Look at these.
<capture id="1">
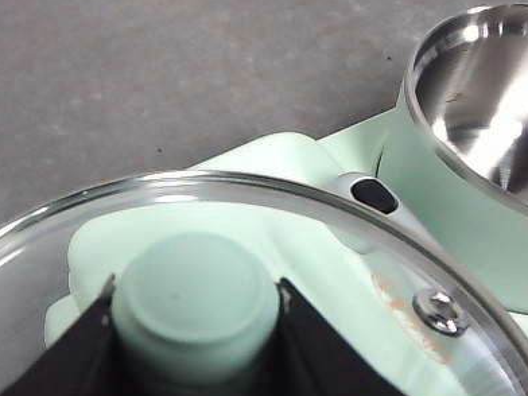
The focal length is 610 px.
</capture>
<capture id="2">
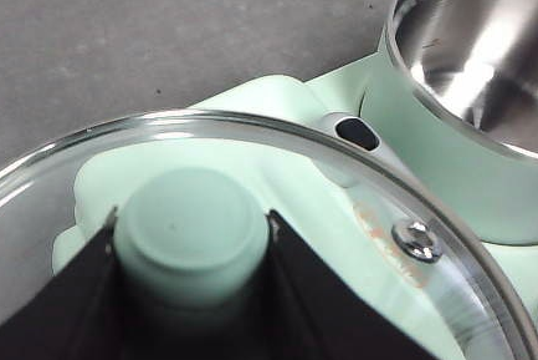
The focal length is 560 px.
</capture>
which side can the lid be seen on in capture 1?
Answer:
Right.
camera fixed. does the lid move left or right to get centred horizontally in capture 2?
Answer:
Left.
